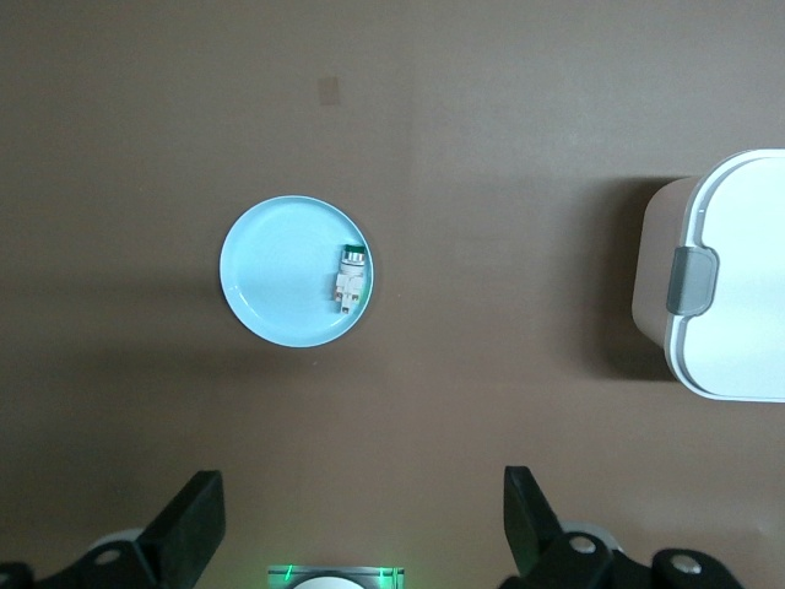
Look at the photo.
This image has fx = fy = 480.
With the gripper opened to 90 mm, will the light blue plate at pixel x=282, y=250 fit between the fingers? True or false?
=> False
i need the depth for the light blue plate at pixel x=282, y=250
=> Maybe 0.580 m.
